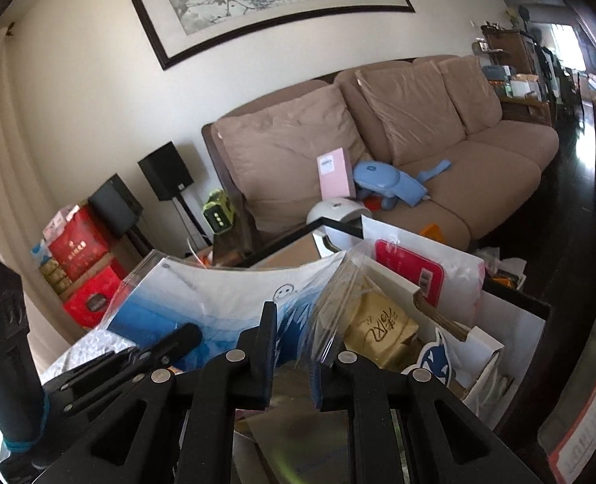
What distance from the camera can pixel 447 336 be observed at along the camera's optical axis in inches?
5.11

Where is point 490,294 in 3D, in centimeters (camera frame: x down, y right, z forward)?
(4.1, 15.7, 15.1)

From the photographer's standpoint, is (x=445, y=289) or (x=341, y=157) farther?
(x=341, y=157)

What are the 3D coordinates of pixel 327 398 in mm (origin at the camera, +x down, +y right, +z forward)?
(49, 10, 65)

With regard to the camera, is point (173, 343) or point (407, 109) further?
point (407, 109)

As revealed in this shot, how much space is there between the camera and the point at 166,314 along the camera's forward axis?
151mm

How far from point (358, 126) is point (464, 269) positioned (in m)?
0.968

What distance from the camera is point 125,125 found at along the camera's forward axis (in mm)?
861

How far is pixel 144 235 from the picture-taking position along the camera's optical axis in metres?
0.969

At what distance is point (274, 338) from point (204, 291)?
3.81 inches

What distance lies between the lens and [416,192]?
0.682 m

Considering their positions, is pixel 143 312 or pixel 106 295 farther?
pixel 106 295

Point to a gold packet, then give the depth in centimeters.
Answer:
(377, 331), 13.2 centimeters

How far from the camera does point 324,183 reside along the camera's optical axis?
82.2 cm

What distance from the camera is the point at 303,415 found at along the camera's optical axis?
0.110m

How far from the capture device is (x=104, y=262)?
70.0cm

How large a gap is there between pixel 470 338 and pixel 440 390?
0.256 feet

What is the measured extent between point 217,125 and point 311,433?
101.8cm

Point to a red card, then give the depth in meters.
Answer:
[409, 267], 0.220 meters
